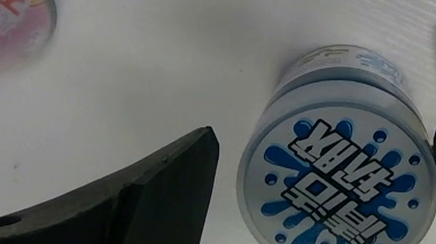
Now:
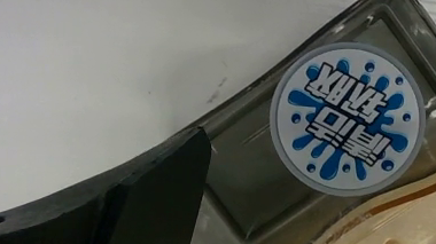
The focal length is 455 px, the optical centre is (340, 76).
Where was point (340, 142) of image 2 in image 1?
moved
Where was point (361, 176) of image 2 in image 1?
moved
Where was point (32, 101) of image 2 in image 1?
out of view
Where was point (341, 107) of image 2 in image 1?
moved
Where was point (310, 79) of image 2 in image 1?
moved
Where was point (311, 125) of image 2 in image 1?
moved
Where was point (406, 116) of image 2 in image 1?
moved
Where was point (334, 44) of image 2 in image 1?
moved
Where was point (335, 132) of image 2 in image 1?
moved
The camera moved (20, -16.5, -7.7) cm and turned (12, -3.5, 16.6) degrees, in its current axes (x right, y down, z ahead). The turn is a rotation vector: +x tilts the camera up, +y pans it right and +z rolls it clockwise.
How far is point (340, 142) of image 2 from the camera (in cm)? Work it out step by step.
In image 1: it moved, so can't triangulate
Depth by eye ≈ 18.4 cm
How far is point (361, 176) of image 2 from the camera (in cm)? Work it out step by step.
In image 1: it moved, so can't triangulate
Depth by eye ≈ 18.5 cm
